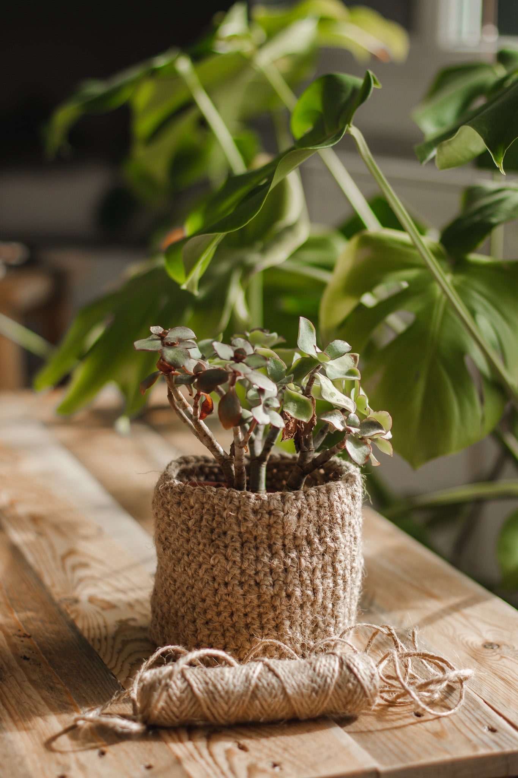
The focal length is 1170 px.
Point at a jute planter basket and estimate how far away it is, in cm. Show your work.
Location: (255, 558)
Opposite edges: (156, 575), (359, 541)
Apparent size = √((359 − 156)² + (575 − 541)²) = 206 px
Real size ≈ 10.8 cm
Depth = focal length × real size / apparent size = 1170 × 10.8 / 206 = 61.3 cm
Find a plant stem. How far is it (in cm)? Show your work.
Location: (325, 152)
Opposite edges: (257, 64), (377, 229)
Apparent size = √((377 − 257)² + (229 − 64)²) = 204 px
Real size ≈ 17.4 cm
Depth = focal length × real size / apparent size = 1170 × 17.4 / 204 = 99.8 cm
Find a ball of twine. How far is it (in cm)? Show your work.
Location: (282, 686)
Opposite edges: (74, 720), (469, 671)
Apparent size = √((469 − 74)² + (720 − 671)²) = 398 px
Real size ≈ 19.7 cm
Depth = focal length × real size / apparent size = 1170 × 19.7 / 398 = 57.9 cm
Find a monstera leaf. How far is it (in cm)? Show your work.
Location: (172, 304)
Opposite edges: (37, 388), (303, 211)
Apparent size = √((303 − 37)² + (388 − 211)²) = 320 px
Real size ≈ 22.9 cm
Depth = focal length × real size / apparent size = 1170 × 22.9 / 320 = 83.7 cm
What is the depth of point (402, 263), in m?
0.758
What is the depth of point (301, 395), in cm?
59.3
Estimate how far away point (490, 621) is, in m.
0.703
